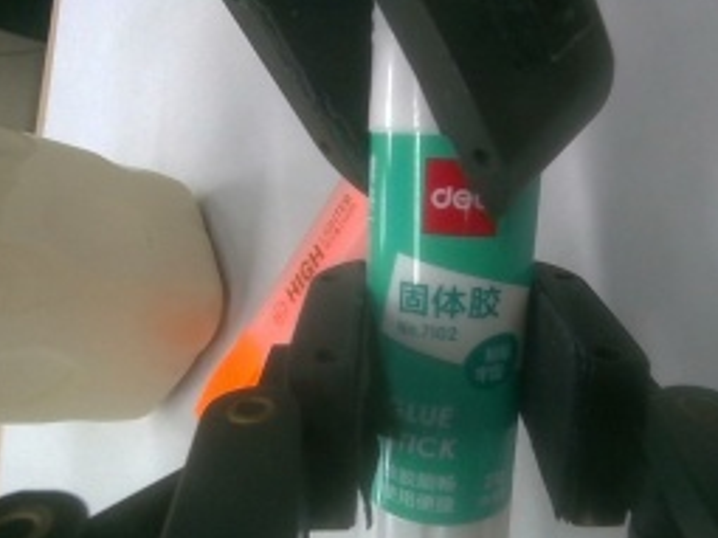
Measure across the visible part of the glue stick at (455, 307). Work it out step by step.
Real size ≈ 2.0 cm
Edges: (372, 306), (524, 309)
Apparent size = sqrt((524 - 372)^2 + (309 - 306)^2) = 152 px
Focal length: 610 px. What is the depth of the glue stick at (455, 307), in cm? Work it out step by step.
Distance from the camera = focal length * real size / apparent size = 610 * 2.0 / 152 = 8.0 cm
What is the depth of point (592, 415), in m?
0.069
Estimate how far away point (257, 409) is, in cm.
7.0
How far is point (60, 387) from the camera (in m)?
0.204
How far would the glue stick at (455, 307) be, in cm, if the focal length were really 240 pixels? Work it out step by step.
Distance from the camera = focal length * real size / apparent size = 240 * 2.0 / 152 = 3.2 cm
